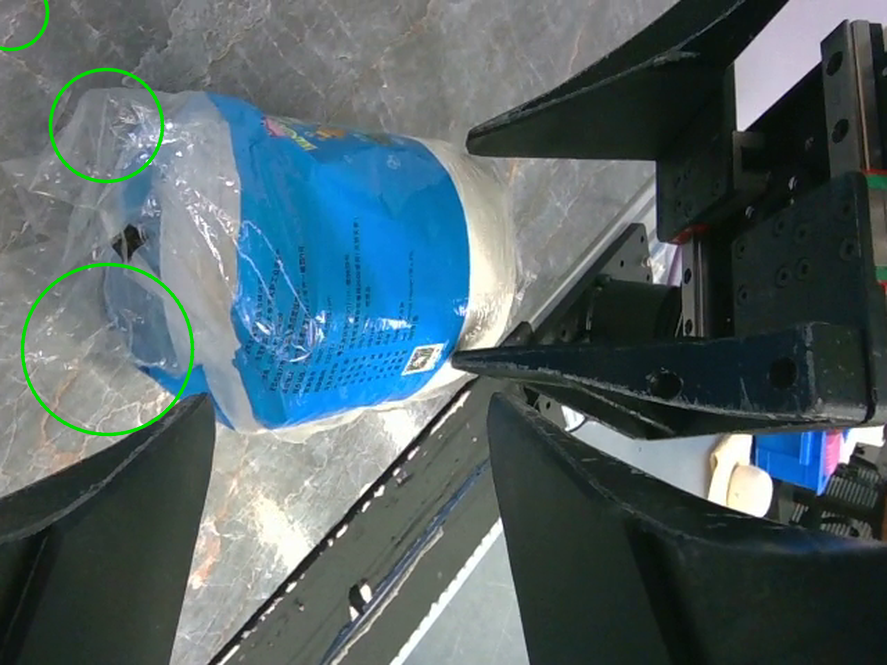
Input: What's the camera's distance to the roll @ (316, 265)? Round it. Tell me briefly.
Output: 17 centimeters from the camera.
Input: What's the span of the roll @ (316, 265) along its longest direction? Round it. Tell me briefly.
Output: Somewhere around 18 centimeters.
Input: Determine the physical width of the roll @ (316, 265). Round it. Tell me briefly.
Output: 10 centimeters
